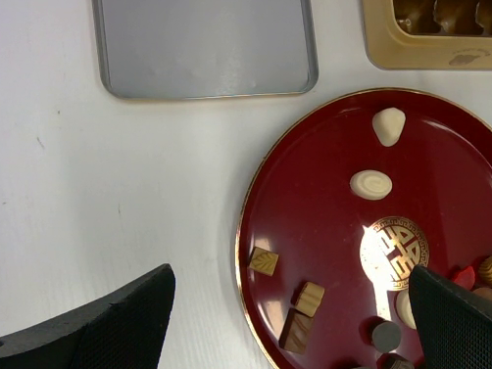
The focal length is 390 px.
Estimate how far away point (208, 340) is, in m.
0.326
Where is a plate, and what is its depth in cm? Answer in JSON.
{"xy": [461, 205], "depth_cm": 38.1}
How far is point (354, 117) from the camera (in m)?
0.360
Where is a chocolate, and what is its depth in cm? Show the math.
Location: (293, 340)
Endpoints: (290, 350), (302, 314)
Size in the image = √((302 − 290)² + (350 − 314)²) = 38 px
Physical size ≈ 3.2 cm
Distance = focal length × physical size ÷ size in the image = 390 × 3.2 ÷ 38 = 32.8 cm
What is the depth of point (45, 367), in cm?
7.3
